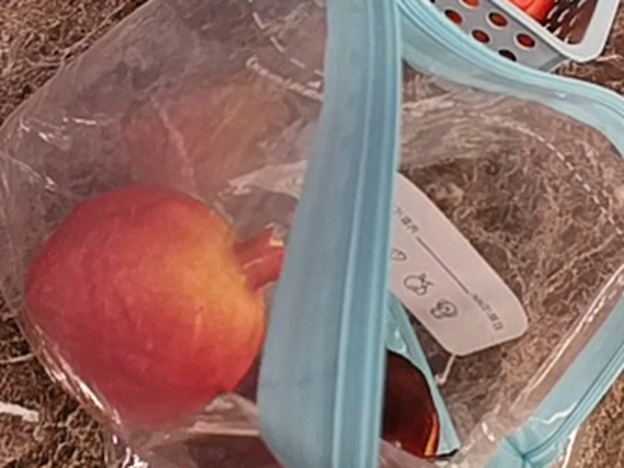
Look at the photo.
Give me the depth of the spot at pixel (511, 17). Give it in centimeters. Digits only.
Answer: 23.4
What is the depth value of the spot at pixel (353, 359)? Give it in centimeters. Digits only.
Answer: 6.6
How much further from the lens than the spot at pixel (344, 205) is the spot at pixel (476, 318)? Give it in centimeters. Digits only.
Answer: 16.5
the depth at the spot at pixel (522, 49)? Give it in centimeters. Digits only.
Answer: 24.9
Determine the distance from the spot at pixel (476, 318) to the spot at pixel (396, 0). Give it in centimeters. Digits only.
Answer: 17.8
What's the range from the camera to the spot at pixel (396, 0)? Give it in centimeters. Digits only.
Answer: 7.9
